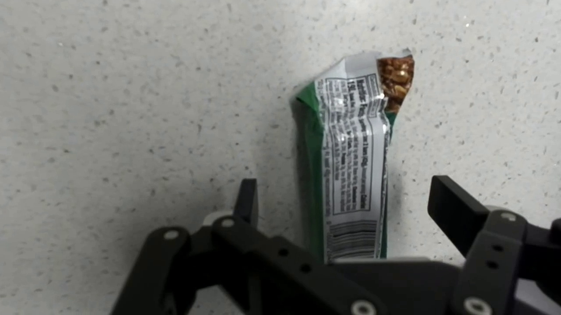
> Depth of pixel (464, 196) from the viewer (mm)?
I'd say 134 millimeters.
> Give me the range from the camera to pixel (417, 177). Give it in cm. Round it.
It's 19 centimeters away.
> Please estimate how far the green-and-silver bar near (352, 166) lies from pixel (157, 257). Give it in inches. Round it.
roughly 4 inches
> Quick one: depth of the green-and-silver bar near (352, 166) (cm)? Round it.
About 15 centimeters.
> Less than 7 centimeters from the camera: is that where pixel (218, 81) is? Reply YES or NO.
NO
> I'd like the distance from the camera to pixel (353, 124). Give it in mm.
Depth: 143 millimeters.
